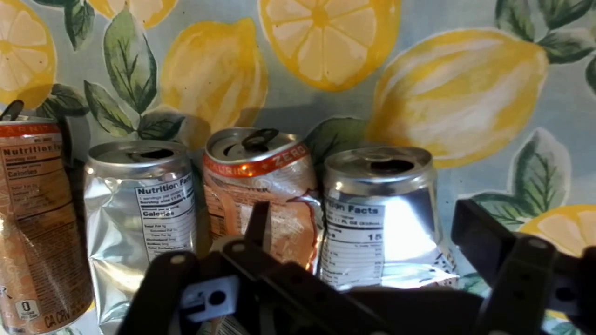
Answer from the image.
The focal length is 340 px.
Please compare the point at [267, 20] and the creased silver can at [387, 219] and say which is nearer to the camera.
creased silver can at [387, 219]
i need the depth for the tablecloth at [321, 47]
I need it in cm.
19.3
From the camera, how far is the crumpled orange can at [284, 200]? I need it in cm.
17.8
